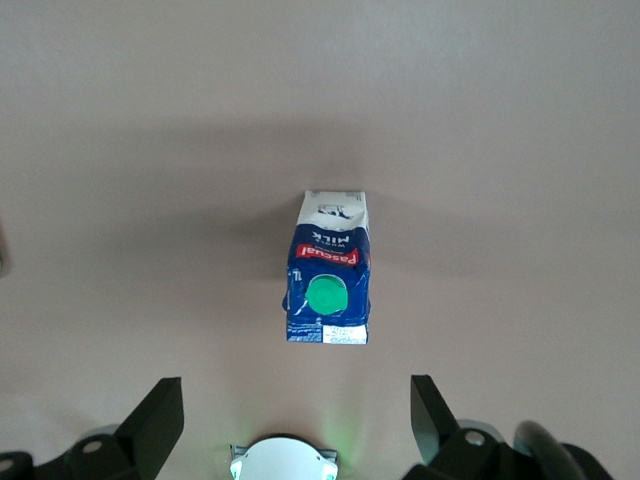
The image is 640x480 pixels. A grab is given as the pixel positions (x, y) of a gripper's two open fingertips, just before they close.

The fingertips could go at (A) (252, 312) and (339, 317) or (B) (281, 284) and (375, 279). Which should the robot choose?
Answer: B

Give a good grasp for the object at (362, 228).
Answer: [[277, 288], [379, 290]]

